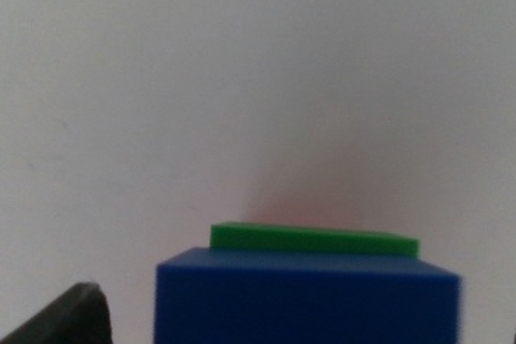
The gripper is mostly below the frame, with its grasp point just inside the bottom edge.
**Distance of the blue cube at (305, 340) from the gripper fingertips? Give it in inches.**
0.3

